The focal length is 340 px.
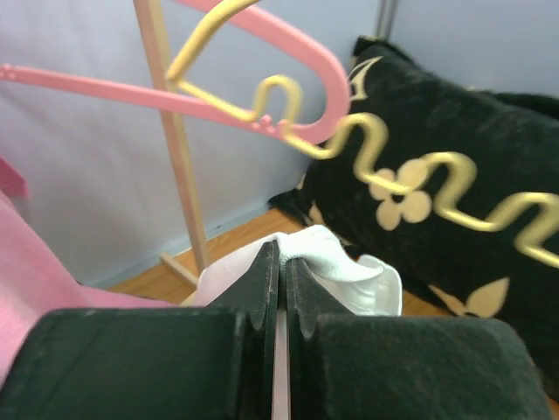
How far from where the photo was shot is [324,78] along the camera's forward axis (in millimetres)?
233

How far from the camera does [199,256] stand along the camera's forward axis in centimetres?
52.2

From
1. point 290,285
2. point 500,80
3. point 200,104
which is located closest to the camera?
point 290,285

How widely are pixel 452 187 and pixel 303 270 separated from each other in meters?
0.429

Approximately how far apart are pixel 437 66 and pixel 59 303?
2.391 ft

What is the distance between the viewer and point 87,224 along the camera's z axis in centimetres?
56.2

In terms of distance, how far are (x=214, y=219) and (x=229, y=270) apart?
0.602 meters

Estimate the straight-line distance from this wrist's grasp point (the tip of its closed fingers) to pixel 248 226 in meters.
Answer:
0.605

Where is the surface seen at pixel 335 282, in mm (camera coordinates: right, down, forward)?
(23, 31, 152)

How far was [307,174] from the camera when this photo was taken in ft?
2.323

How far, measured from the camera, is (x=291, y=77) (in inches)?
26.01

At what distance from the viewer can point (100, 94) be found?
32.5 cm

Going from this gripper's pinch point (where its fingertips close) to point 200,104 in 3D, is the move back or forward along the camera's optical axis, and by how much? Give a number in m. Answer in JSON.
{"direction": "forward", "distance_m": 0.144}

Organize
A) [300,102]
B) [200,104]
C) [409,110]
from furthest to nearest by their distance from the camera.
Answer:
[300,102] > [409,110] > [200,104]

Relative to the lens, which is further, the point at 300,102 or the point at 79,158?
the point at 300,102

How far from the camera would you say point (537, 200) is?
0.412 m

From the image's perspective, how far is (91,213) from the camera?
556mm

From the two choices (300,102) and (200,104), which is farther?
(300,102)

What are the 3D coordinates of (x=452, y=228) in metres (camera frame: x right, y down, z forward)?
(0.234, 0.022, 0.474)

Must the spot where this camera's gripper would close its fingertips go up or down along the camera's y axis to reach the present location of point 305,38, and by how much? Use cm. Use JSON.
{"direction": "up", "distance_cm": 13.4}

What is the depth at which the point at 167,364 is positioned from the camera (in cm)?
3.1

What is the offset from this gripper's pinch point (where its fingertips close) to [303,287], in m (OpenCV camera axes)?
(0.006, 0.002, -0.053)

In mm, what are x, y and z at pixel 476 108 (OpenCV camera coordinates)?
(282, -153, 497)

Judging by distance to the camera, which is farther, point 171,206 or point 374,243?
point 171,206

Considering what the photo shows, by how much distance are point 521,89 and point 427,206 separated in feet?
0.954

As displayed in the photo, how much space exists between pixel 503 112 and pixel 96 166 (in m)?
0.608

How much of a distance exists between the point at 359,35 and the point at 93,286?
72.1 centimetres
